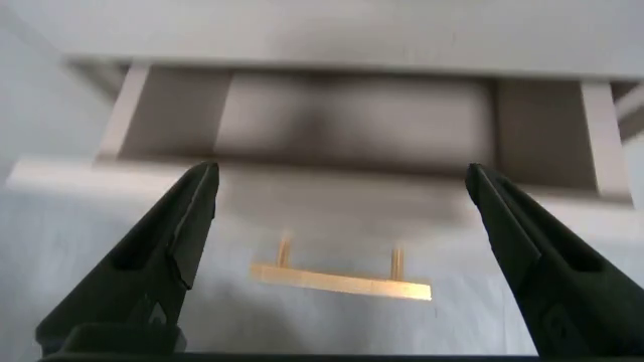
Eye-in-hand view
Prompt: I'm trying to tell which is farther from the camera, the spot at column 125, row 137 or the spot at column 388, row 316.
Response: The spot at column 388, row 316 is further.

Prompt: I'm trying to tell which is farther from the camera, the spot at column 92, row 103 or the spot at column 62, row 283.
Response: The spot at column 62, row 283 is further.

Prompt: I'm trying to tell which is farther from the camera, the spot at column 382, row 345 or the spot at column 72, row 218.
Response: The spot at column 72, row 218 is further.

